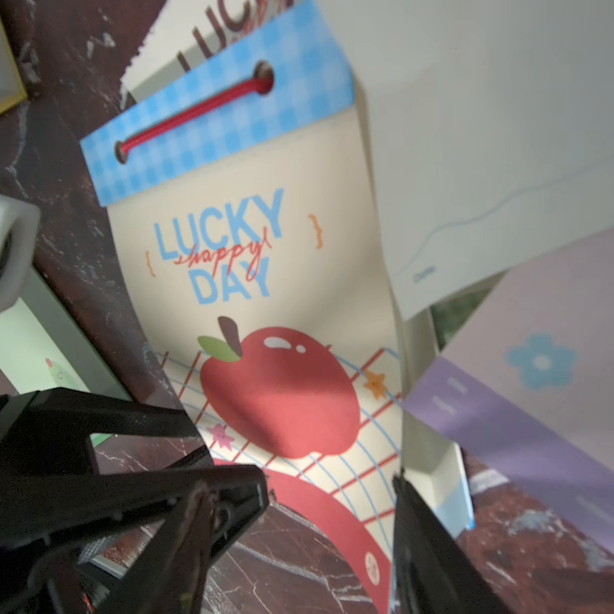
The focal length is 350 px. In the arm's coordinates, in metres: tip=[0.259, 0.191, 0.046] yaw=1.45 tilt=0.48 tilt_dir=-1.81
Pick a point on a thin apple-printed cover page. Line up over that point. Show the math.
Thin apple-printed cover page: pixel (249, 246)
Going straight down, the gripper lands at: (331, 440)
Gap right in the picture ≈ -0.030 m
Gap up in the picture ≈ 0.057 m
Picture right, in the arm's axes = (cos(yaw), sin(yaw)) = (cos(1.45), sin(1.45)) = (0.121, 0.993)
Picture up, in the arm's axes = (-sin(yaw), cos(yaw)) = (-0.993, 0.121)
Move = gap right × picture right + gap up × picture up = -0.030 × (0.121, 0.993) + 0.057 × (-0.993, 0.121) = (-0.060, -0.023) m
New position = tip + move = (0.259, 0.191) + (-0.060, -0.023) = (0.199, 0.168) m
Distance to move = √((-0.060)² + (-0.023)²) = 0.064 m
Lined up before moving (within 0.02 m)? 0.064 ≥ 0.02, so no
